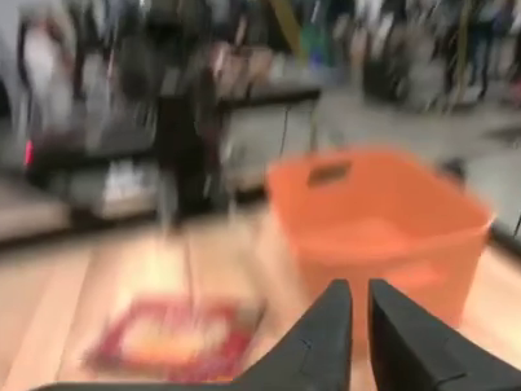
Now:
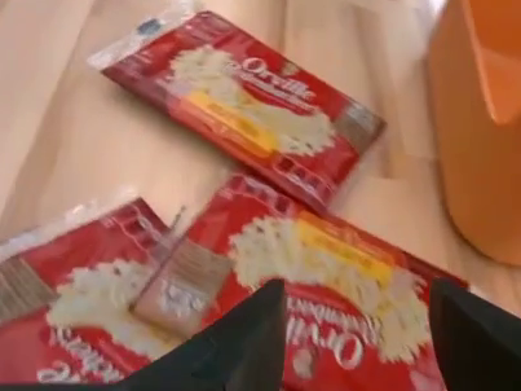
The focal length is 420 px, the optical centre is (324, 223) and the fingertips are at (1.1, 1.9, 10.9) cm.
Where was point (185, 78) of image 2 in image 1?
[129, 341]
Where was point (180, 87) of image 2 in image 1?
[127, 346]
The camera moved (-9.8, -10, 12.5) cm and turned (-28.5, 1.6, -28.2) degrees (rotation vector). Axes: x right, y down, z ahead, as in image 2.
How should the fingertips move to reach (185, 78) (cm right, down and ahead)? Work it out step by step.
In image 1: (129, 341)
Lens distortion: small
Corrected for the turn = (129, 341) rotated by (28.5, -1.6, 28.2) degrees = (124, 19)
Disparity in x = 124 - 185 = -61 px
Pixels from centre = 124 - 324 = -200 px
Depth = (focal length * move right - pixels from centre * move ahead) / disparity = (420 * (-9.8) - (-200) * 12.5) / (-61) = (-4116 - (-2500)) / (-61) = -1616 / (-61) = 26.5 cm
Right of the camera = (x - centre x) * depth / focal length = (185 - 324) * 26.5 / 420 = -8.8 cm
Down from the camera = (y - centre y) * depth / focal length = (78 - 223) * 26.5 / 420 = -9.1 cm
From the fingertips = (right, down, depth) - fingertips = (-8.8, -9.1, 26.5) - (1.1, 1.9, 10.9) = (-9.9, -11.0, 15.6) cm
If I closed now, would that point be between the fingertips? no
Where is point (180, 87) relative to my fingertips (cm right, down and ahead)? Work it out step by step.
In image 1: (127, 346)
Lens distortion: small
Corrected for the turn = (127, 346) rotated by (28.5, -1.6, 28.2) degrees = (121, 23)
Disparity in y = 23 - 87 = -64 px
Pixels from centre = 23 - 223 = -200 px
Depth = (focal length * move down - pixels from centre * move ahead) / disparity = (420 * (-10) - (-200) * 12.5) / (-64) = (-4200 - (-2500)) / (-64) = -1700 / (-64) = 26.6 cm
Right of the camera = (x - centre x) * depth / focal length = (180 - 324) * 26.6 / 420 = -9.1 cm
Down from the camera = (y - centre y) * depth / focal length = (87 - 223) * 26.6 / 420 = -8.6 cm
From the fingertips = (right, down, depth) - fingertips = (-9.1, -8.6, 26.6) - (1.1, 1.9, 10.9) = (-10.2, -10.5, 15.7) cm
If I closed now, would that point be between the fingertips? no
